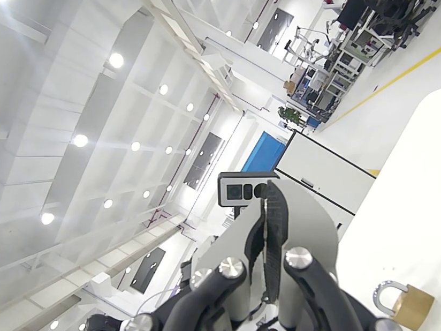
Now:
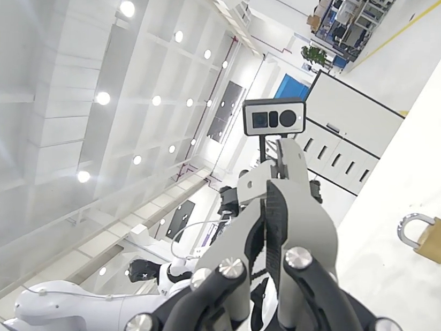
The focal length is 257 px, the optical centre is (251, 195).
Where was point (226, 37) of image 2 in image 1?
[208, 93]
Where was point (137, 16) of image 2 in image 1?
[125, 68]
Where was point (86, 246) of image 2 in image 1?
[39, 295]
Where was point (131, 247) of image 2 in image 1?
[89, 298]
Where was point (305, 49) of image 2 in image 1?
[281, 109]
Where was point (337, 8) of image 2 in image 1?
[310, 76]
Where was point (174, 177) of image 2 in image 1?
[145, 222]
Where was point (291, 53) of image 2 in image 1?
[268, 112]
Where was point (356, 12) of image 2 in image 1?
[327, 81]
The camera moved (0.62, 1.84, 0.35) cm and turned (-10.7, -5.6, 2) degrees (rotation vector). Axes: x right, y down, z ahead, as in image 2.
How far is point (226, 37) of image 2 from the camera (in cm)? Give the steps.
Same point in image 1: (208, 93)
Lens distortion: small
Without the rotation = (208, 93) rotated by (10.7, 5.6, -2) degrees = (226, 35)
Disparity in y = 35 - 37 = -2 px, too small to triangulate
Depth by eye: about 599.6 cm
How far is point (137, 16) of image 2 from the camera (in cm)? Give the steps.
Same point in image 1: (125, 68)
Lens distortion: too large to triangulate
Depth by eye: about 352.6 cm
